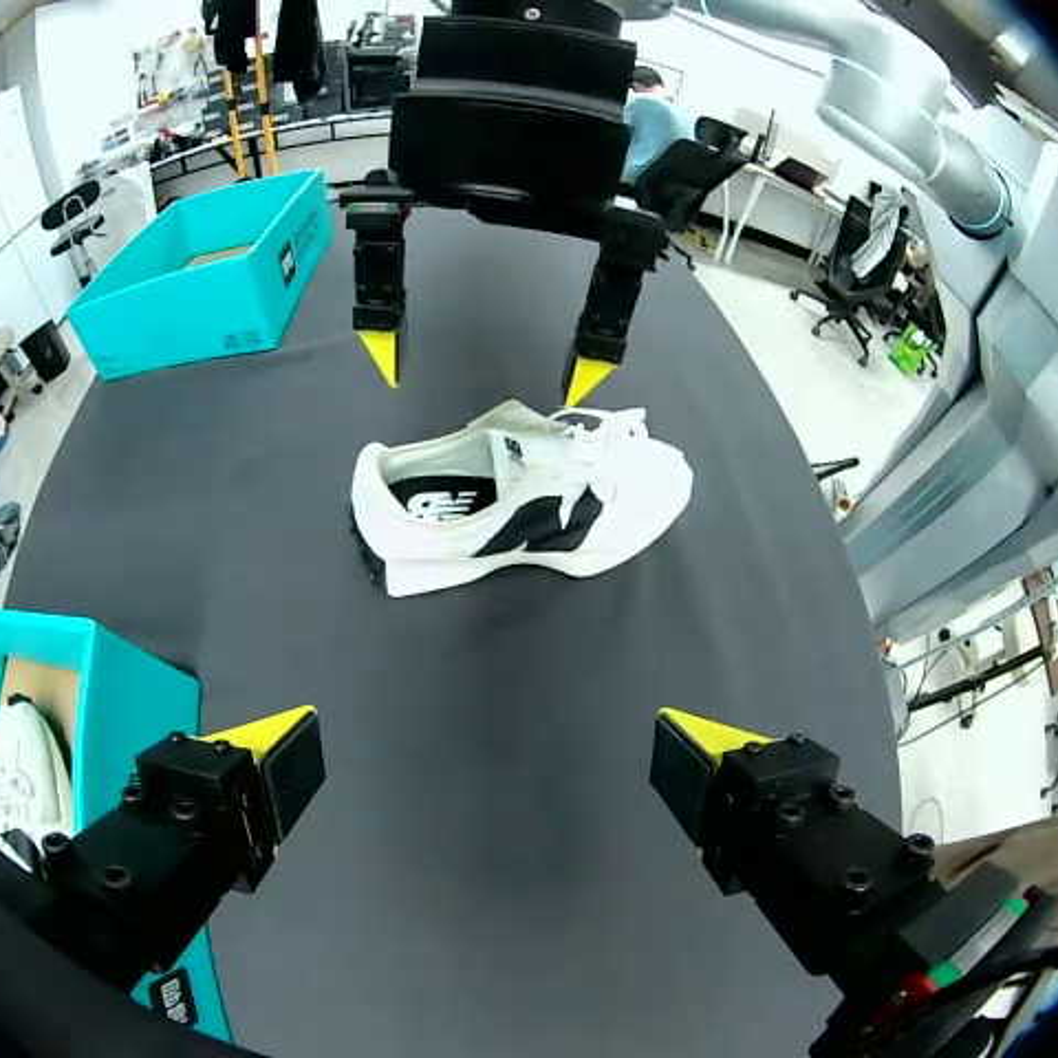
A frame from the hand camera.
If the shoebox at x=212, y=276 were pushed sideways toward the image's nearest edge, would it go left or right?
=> left
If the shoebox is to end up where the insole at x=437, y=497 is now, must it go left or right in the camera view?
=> right
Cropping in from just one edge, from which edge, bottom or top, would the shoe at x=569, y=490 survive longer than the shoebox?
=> top
